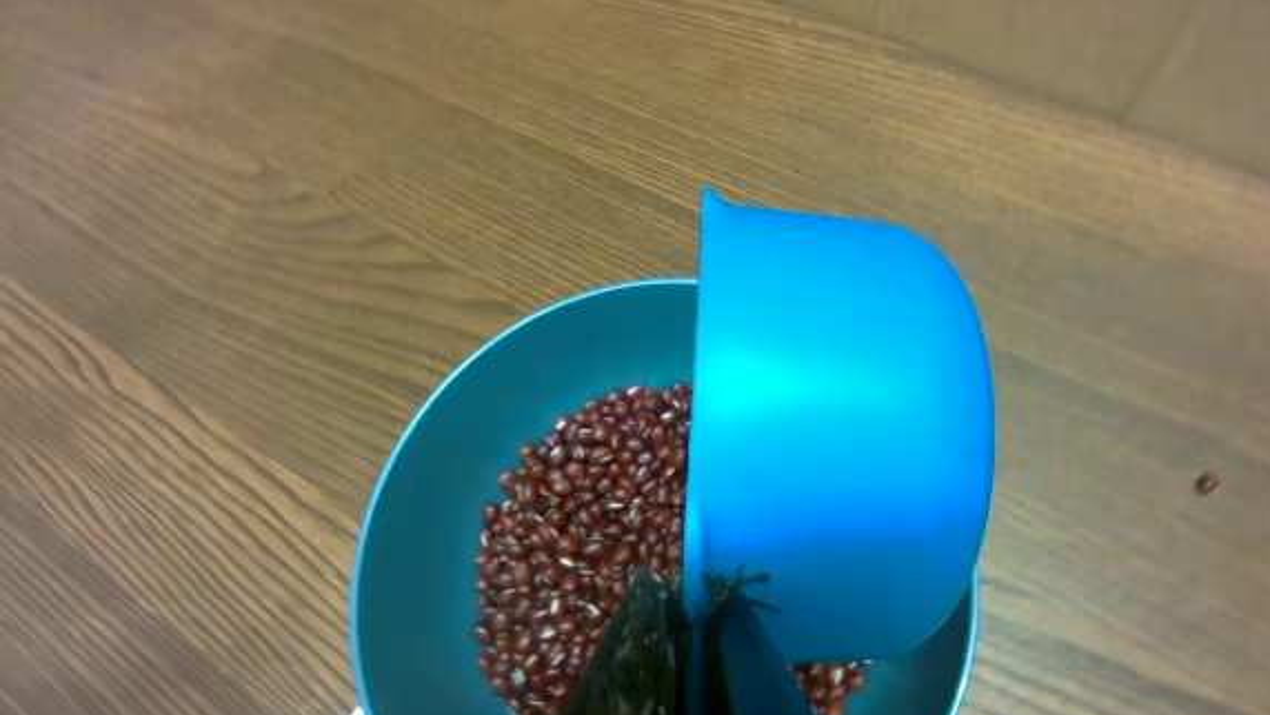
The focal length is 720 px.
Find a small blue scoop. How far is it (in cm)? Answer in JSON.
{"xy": [847, 427], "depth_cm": 9.6}
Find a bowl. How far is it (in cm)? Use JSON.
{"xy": [609, 340], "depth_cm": 24.1}
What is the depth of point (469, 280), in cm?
35.9
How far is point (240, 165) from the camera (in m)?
0.403
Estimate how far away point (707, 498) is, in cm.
9.4
